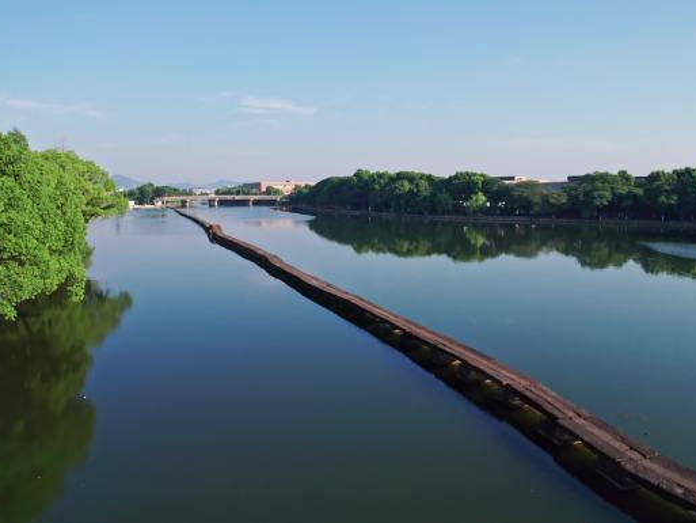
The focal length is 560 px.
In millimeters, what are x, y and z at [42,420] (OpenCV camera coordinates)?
(-8671, 4511, 15637)

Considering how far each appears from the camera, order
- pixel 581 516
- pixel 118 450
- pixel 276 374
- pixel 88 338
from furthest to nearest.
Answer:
pixel 88 338 > pixel 276 374 > pixel 118 450 > pixel 581 516

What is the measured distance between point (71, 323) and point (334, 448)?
17606 mm

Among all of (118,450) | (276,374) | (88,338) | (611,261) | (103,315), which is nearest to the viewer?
(118,450)

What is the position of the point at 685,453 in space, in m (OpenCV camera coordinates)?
(8.25, 4.68, 14.21)

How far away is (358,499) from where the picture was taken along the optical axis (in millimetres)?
11961

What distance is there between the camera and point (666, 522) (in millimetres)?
11483

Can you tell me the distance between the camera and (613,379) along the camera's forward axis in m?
19.2

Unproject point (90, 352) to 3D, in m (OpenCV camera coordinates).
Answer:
(-10.32, 3.64, 22.13)

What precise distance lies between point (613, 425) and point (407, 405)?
5.63 metres

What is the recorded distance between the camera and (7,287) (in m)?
19.7

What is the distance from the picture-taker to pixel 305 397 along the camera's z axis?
17644 millimetres

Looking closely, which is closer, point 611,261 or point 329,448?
point 329,448

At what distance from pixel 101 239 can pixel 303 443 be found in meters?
66.7

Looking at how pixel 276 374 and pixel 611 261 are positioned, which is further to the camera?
pixel 611 261

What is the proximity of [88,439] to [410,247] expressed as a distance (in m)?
49.2

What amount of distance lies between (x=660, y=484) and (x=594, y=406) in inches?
209

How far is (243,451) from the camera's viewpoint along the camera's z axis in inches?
546

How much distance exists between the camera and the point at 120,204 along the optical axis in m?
55.1

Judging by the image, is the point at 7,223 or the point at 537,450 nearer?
the point at 537,450

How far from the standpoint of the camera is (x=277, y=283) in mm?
38905

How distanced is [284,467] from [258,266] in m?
34.3

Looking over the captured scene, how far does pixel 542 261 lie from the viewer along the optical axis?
50075mm
